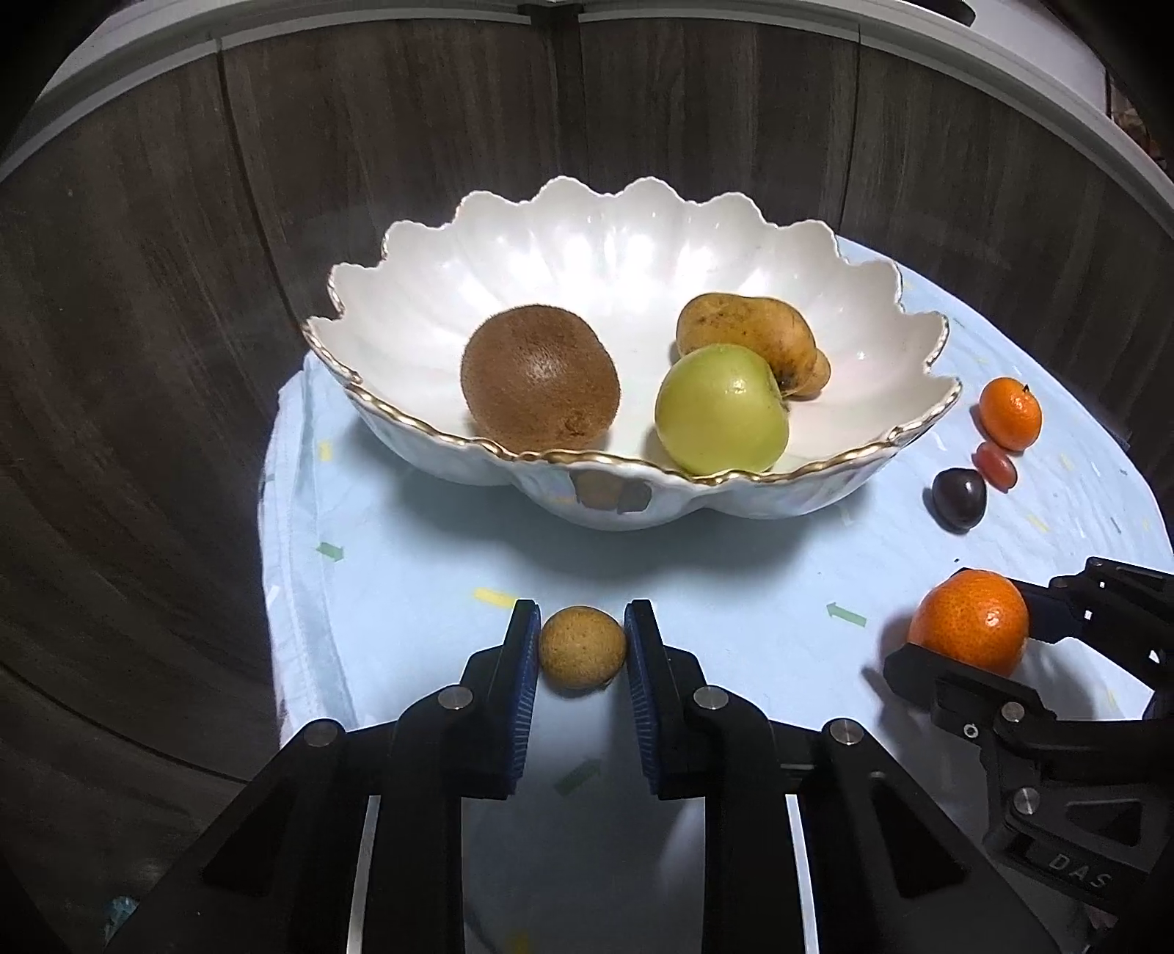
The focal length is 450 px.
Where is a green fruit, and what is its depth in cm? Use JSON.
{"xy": [719, 402], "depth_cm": 13.4}
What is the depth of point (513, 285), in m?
0.254
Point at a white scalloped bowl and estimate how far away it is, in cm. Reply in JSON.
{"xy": [621, 260], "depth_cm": 27.4}
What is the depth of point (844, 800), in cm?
4.9
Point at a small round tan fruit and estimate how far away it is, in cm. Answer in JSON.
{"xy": [580, 641], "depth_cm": 10.5}
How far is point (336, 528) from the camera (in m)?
0.155
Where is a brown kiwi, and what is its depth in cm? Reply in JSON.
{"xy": [540, 382], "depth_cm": 13.6}
